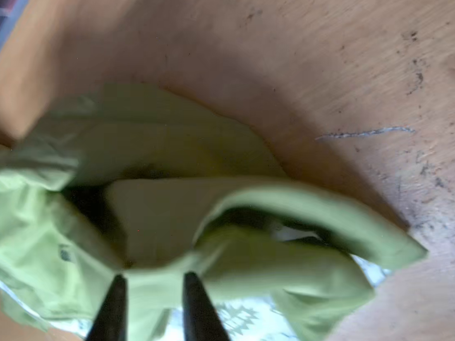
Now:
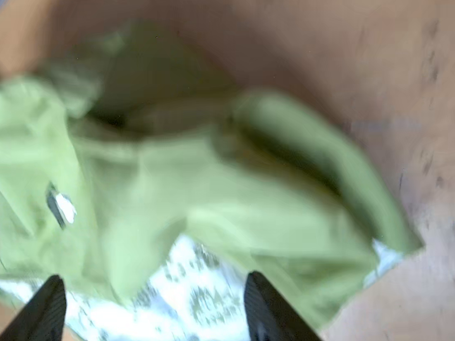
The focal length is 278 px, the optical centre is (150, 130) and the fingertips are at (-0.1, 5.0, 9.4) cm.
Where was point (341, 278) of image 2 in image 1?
[333, 303]
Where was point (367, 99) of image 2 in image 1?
[354, 109]
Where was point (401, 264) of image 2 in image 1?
[410, 268]
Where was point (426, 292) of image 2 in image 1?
[438, 295]
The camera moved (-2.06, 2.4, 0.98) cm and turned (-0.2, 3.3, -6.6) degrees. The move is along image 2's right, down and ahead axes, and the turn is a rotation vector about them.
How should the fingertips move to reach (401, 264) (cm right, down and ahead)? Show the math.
Match in image 1: (410, 268)
Lens distortion: small
With the camera's turn undone = (410, 268) rotated by (0.2, -3.3, 6.6) degrees = (365, 287)
Disparity in x = 365 - 401 = -36 px
Pixels from centre = 365 - 150 = 215 px
Depth = (focal length * move right - pixels from centre * move ahead) / disparity = (278 * (-2.06) - 215 * 0.98) / (-36) = (-572.68 - 210.7) / (-36) = -783.38 / (-36) = 21.8 cm
Right of the camera ~ 19.7 cm
Down from the camera ~ 9.9 cm
Offset = (right, down, depth) - fingertips = (19.7, 9.9, 21.8) - (-0.1, 5.0, 9.4) = (19.8, 4.9, 12.4) cm
Is that point where the fingertips would close? no
